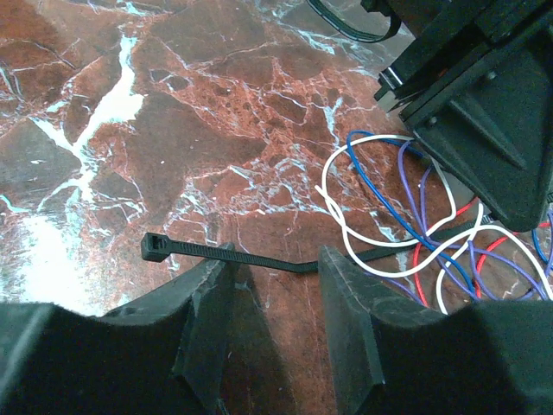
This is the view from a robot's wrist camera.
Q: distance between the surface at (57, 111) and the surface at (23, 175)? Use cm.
approximately 3.8 centimetres
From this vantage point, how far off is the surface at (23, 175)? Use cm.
approximately 15.4 centimetres
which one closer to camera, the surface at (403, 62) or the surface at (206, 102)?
the surface at (403, 62)
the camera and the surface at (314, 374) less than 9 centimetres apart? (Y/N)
N
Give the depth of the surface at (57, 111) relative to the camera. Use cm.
approximately 17.0 centimetres
